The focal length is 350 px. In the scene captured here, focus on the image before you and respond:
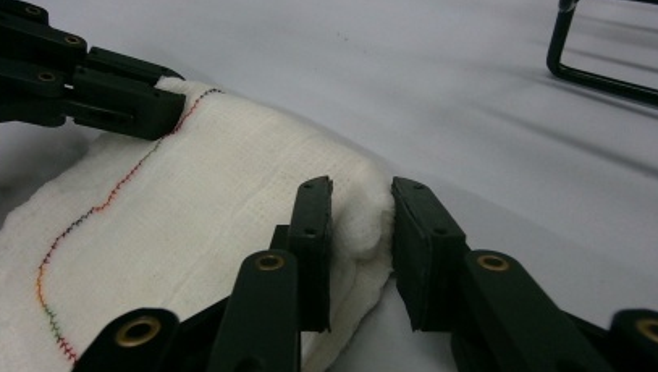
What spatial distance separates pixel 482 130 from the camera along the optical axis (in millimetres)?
124

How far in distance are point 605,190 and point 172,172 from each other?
145 millimetres

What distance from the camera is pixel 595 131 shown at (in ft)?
0.366

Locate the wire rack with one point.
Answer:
[610, 46]

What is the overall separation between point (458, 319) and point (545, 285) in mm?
40

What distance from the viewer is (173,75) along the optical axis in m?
0.161

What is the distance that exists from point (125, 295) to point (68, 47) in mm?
111

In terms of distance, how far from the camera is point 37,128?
8.28 inches

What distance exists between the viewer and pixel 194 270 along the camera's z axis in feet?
0.306

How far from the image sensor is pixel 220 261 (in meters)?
0.093

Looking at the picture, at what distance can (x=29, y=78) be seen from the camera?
123 millimetres

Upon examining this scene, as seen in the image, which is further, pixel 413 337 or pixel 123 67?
pixel 123 67

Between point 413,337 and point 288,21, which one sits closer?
point 413,337

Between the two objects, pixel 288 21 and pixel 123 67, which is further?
pixel 288 21

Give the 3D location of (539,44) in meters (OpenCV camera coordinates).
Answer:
(0.082, -0.055, 0.135)

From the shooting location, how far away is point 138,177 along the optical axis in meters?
0.140

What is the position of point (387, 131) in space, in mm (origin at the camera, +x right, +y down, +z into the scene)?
(22, -21, 135)

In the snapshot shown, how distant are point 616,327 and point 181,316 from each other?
0.089 metres
